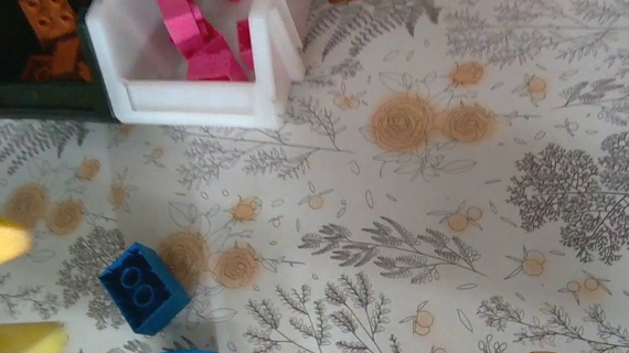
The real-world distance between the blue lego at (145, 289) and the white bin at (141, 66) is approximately 16.0 cm.
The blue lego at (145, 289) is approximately 3.6 cm in width.
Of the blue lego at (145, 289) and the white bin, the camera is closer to the blue lego.
